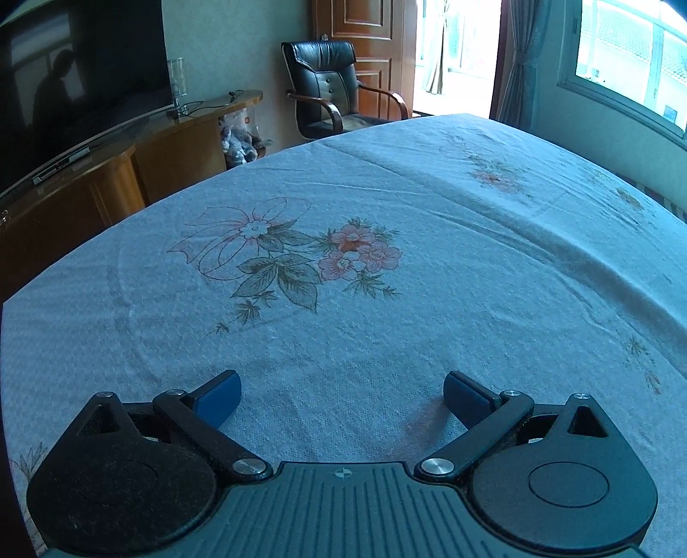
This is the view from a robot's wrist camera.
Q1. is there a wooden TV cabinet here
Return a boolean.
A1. true

